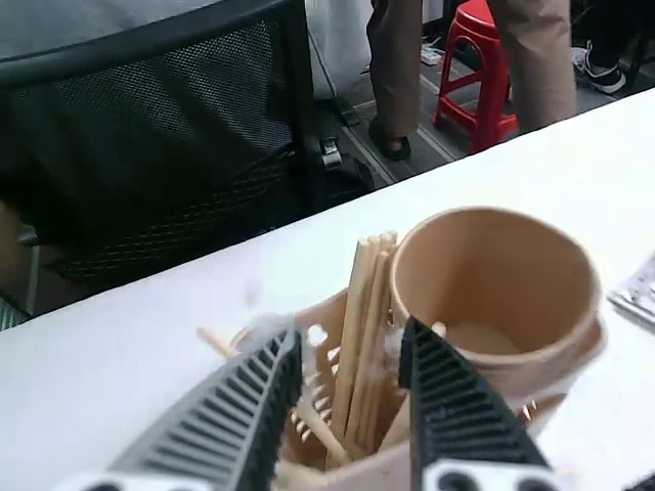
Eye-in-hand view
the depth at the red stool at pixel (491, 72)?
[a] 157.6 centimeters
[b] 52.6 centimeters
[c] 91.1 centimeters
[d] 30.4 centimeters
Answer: a
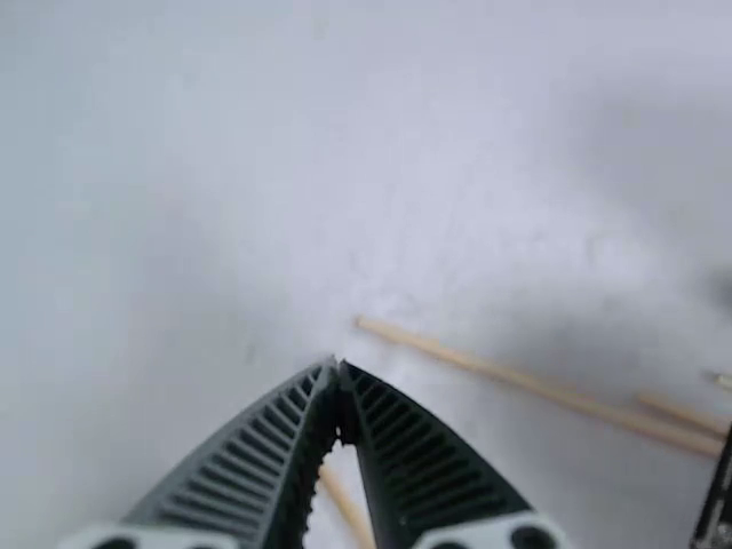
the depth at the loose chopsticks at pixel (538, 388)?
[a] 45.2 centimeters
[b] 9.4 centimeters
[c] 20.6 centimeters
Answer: c
